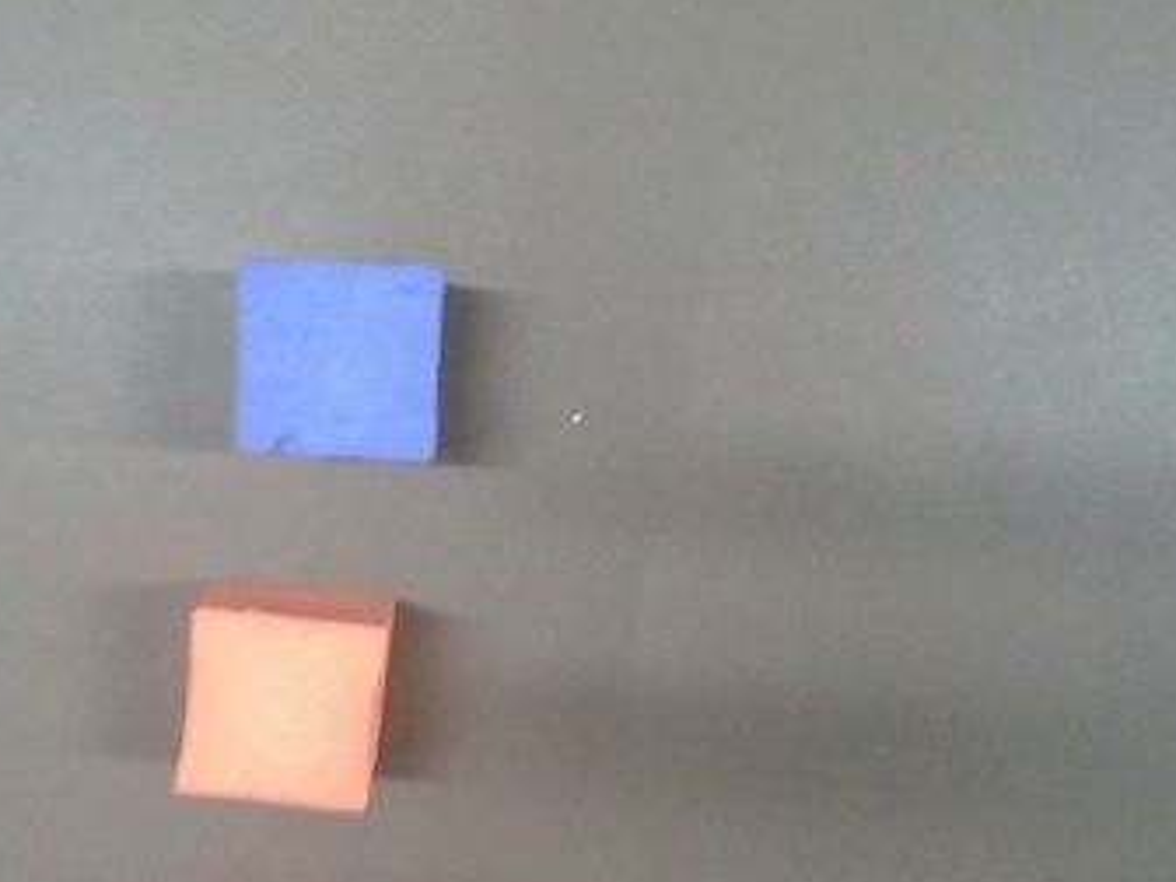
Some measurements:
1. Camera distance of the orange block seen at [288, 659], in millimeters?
428 mm
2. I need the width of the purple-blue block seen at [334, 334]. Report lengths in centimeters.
6.0 cm
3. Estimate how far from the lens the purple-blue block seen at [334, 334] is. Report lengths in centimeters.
41.1 cm
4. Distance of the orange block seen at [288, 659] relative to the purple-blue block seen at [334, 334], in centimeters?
10.2 cm
